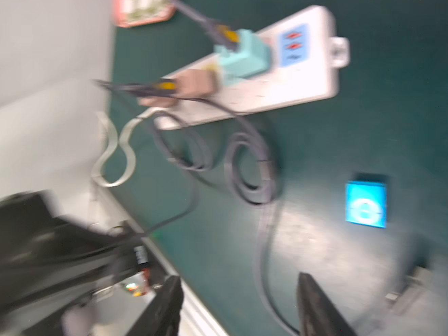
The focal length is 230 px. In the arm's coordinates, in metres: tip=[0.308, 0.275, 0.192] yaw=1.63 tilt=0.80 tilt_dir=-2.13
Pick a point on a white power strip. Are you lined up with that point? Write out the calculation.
White power strip: pixel (308, 51)
Spot straight below the gripper: (349, 211)
Offset right in the image ≈ -0.036 m
Offset up in the image ≈ 0.146 m
Image right, in the arm's axes = (cos(yaw), sin(yaw)) = (cos(1.63), sin(1.63)) = (-0.059, 0.998)
Image up, in the arm's axes = (-sin(yaw), cos(yaw)) = (-0.998, -0.059)
Move = offset right × image right + offset up × image up = -0.036 × (-0.059, 0.998) + 0.146 × (-0.998, -0.059) = (-0.144, -0.045) m
Goal = tip + move = (0.308, 0.275) + (-0.144, -0.045) = (0.164, 0.230) m
Distance to move = √((-0.144)² + (-0.045)²) = 0.151 m
Lined up (within 0.02 m)? 0.151 ≥ 0.02, so no
